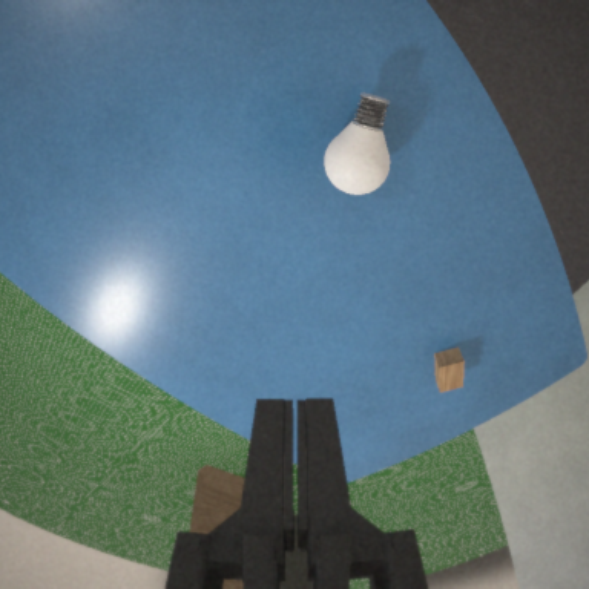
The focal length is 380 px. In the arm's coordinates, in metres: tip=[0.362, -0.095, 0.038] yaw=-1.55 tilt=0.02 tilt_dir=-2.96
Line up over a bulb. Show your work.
Bulb: pixel (361, 149)
Where the gripper would land: (292, 231)
Offset right in the image ~ 0.029 m
Offset up in the image ~ 0.054 m
Image right, in the arm's axes = (cos(yaw), sin(yaw)) = (cos(-1.55), sin(-1.55)) = (0.021, -1.000)
Image up, in the arm's axes = (-sin(yaw), cos(yaw)) = (1.000, 0.021)
Move = offset right * image right + offset up * image up = 0.029 * (0.021, -1.000) + 0.054 * (1.000, 0.021) = (0.055, -0.028) m
Goal = tip + move = (0.362, -0.095) + (0.055, -0.028) = (0.417, -0.123) m
Length of the move = sqrt(0.055**2 + (-0.028)**2) = 0.062 m
Lined up already (within 0.02 m)? 0.062 >= 0.02, so no
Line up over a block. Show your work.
Block: pixel (450, 370)
Where the gripper would land: (292, 231)
Offset right in the image ~ 0.113 m
Offset up in the image ~ -0.102 m
Image right, in the arm's axes = (cos(yaw), sin(yaw)) = (cos(-1.55), sin(-1.55)) = (0.021, -1.000)
Image up, in the arm's axes = (-sin(yaw), cos(yaw)) = (1.000, 0.021)
Move = offset right * image right + offset up * image up = 0.113 * (0.021, -1.000) + (-0.102) * (1.000, 0.021) = (-0.100, -0.115) m
Goal = tip + move = (0.362, -0.095) + (-0.100, -0.115) = (0.262, -0.210) m
Length of the move = sqrt((-0.100)**2 + (-0.115)**2) = 0.152 m
Lined up already (within 0.02 m)? 0.152 >= 0.02, so no
